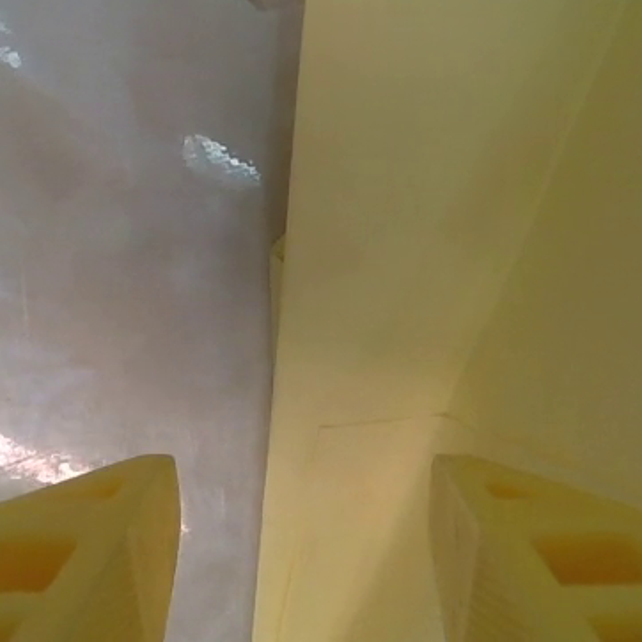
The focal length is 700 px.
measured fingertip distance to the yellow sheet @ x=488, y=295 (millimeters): 69
